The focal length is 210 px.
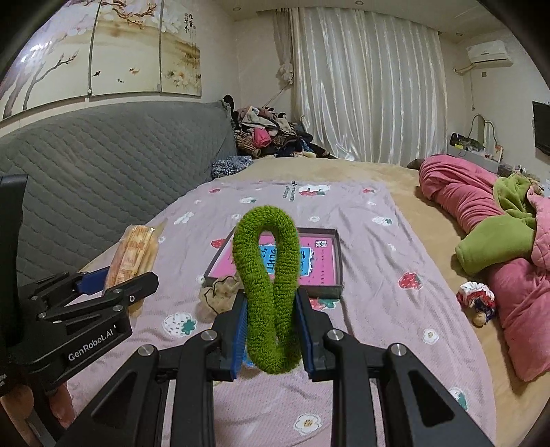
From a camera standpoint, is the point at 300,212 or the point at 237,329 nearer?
the point at 237,329

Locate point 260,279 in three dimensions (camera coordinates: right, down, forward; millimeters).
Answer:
(-7, 19, 105)

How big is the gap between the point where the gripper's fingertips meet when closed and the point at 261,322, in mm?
32

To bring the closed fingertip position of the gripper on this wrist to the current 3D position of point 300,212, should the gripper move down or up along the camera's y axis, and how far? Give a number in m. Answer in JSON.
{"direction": "up", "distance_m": 0.134}

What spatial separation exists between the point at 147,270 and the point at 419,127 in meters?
3.200

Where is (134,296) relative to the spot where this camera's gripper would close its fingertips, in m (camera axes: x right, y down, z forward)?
(-0.105, 0.006, 0.001)

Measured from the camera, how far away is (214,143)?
1419 millimetres

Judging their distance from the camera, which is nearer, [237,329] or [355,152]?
[237,329]

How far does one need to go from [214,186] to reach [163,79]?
969 mm

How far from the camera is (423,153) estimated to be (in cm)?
220.7

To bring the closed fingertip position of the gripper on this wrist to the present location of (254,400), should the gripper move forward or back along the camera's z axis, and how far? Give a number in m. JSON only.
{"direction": "forward", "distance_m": 0.102}

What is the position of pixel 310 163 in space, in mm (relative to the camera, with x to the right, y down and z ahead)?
(281, -582, 1500)

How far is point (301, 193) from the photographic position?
901 mm

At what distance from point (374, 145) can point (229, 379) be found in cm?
287.3

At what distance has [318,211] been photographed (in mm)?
722

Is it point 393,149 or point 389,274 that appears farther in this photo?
point 393,149

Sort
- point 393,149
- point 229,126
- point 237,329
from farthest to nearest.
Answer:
point 393,149 > point 229,126 > point 237,329

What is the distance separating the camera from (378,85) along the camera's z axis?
1853 millimetres

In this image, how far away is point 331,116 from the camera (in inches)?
85.17

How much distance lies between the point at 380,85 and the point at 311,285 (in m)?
2.791

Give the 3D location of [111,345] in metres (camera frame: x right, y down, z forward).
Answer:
(-0.087, 0.057, 0.078)

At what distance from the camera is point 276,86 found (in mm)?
2219

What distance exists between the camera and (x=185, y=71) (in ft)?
3.932

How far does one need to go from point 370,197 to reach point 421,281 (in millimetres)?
515

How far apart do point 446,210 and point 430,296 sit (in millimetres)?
596

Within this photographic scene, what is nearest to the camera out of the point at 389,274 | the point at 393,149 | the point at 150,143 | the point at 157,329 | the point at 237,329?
the point at 237,329

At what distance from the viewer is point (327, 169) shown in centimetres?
129.6
